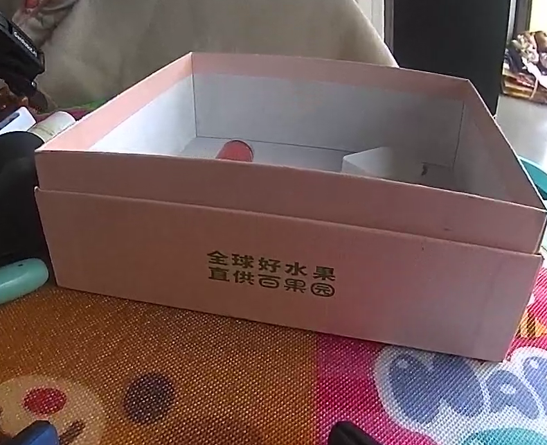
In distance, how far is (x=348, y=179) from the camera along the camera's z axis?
6.76 inches

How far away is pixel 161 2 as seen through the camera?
0.444m

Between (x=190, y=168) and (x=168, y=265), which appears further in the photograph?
(x=168, y=265)

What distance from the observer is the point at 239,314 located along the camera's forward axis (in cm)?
20.6

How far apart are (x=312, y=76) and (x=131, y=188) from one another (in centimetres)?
19.9

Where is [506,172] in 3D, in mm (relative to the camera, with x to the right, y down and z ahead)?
(105, -25, 216)

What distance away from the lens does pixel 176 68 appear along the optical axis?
1.081 feet

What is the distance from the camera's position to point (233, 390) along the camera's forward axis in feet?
0.577

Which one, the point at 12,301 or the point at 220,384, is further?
the point at 12,301

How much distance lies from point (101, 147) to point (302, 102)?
0.523 ft

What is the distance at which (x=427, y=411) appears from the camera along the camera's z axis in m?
0.170

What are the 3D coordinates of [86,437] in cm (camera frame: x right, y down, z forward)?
(-6.2, 7.1, 15.3)

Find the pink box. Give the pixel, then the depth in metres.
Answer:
[295,283], 0.194 metres

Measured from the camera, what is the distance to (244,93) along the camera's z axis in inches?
14.17

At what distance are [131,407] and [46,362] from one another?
44 mm

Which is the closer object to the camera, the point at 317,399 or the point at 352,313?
the point at 317,399

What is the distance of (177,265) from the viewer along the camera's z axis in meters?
0.201

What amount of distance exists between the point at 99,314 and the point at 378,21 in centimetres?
73.9
